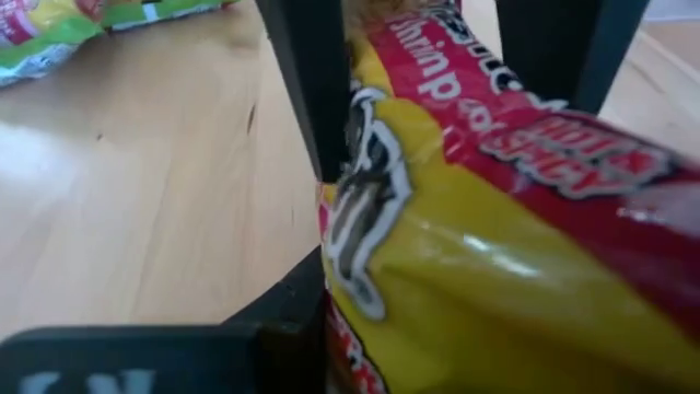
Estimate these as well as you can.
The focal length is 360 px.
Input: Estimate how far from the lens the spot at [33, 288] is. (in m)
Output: It's 0.148 meters away.
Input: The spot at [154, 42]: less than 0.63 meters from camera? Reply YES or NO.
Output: YES
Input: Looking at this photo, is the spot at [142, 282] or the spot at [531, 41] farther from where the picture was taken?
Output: Probably the spot at [142, 282].
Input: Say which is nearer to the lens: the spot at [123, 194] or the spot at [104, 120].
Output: It's the spot at [123, 194].
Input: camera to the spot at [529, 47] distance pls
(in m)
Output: The depth is 0.082 meters.
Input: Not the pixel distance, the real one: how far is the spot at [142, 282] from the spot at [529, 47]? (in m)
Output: About 0.163 meters apart.
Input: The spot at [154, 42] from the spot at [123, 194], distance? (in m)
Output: Best guess: 0.153 meters.
